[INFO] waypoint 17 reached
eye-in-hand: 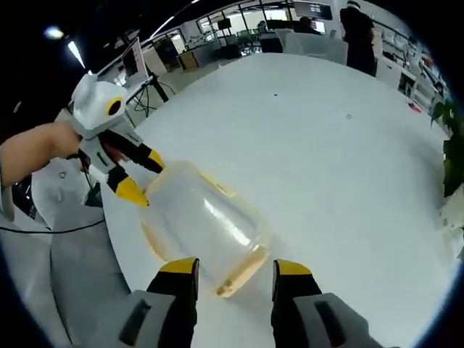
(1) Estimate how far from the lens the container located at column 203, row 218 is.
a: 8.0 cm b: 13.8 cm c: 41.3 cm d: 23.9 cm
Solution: d
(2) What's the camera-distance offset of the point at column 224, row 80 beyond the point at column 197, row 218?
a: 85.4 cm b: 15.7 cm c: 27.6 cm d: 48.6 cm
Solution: c
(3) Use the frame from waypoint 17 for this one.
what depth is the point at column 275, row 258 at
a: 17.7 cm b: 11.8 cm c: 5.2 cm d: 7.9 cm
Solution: a
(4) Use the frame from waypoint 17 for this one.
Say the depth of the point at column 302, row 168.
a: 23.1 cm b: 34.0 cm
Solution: a
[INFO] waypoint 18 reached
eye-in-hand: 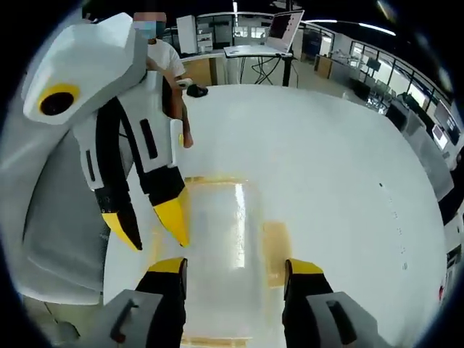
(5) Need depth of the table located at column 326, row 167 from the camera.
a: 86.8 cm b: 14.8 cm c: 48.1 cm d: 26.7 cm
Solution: d
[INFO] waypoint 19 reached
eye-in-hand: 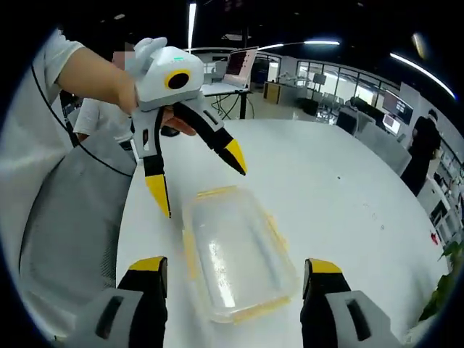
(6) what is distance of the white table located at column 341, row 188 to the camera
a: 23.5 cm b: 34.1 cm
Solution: b
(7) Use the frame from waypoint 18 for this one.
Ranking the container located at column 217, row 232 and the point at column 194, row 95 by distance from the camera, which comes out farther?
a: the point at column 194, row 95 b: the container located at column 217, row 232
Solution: a
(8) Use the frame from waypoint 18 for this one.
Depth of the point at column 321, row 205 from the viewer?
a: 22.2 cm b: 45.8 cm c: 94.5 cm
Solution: a
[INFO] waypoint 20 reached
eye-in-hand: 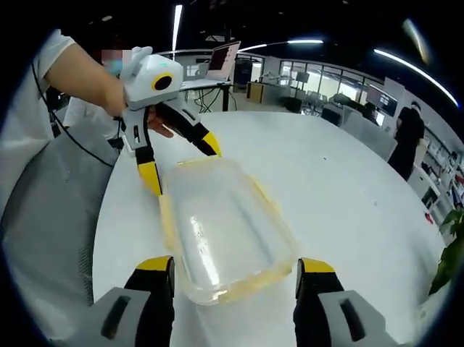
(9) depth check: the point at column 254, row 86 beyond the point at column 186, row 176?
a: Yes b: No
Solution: a
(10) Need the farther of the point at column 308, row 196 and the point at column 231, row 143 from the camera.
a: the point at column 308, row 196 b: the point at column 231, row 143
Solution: b
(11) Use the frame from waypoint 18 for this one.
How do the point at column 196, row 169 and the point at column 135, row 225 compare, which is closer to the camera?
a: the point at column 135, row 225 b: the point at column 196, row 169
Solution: a
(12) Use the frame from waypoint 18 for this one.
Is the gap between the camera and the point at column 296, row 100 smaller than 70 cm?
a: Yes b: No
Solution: a
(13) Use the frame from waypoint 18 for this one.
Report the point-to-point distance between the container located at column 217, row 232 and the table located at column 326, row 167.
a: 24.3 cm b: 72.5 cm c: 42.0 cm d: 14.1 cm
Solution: a
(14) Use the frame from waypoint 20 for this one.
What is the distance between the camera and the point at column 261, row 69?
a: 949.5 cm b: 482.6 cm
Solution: b
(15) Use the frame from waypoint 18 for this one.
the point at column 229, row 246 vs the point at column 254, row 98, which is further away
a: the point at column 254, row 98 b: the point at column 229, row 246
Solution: a
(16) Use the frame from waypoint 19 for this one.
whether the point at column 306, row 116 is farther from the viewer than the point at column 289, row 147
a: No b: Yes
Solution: b
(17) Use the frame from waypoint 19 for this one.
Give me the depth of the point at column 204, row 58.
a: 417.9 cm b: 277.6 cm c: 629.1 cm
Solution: a
